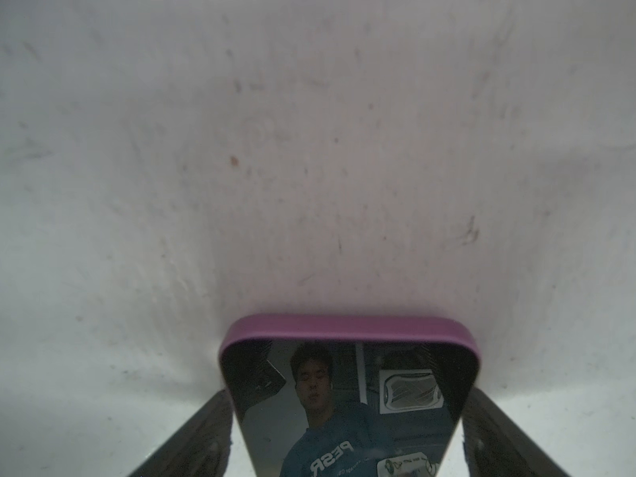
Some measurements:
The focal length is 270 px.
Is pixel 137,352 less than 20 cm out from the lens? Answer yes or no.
yes
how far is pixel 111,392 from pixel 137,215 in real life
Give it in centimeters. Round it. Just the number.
7
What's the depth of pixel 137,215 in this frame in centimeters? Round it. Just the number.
7
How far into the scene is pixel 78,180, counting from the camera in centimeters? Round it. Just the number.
7
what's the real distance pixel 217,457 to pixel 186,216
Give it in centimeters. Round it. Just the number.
7
